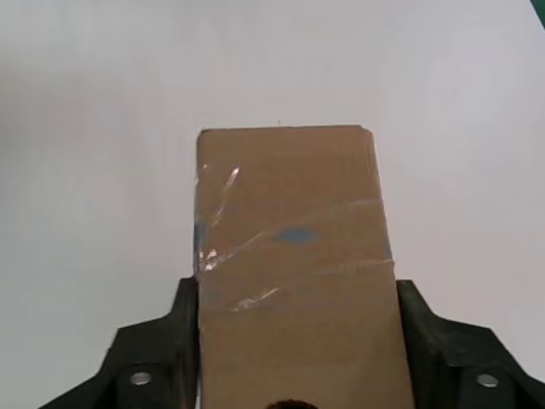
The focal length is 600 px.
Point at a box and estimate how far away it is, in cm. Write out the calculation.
Pixel: (296, 302)
Endpoints: (202, 354), (403, 348)
Size in the image = sqrt((403 - 202)^2 + (354 - 348)^2) = 201 px
Physical size ≈ 4.8 cm
Distance from the camera = focal length * physical size / size in the image = 600 * 4.8 / 201 = 14.3 cm
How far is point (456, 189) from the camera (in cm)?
41.8
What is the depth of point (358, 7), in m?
0.487
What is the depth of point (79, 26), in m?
0.481
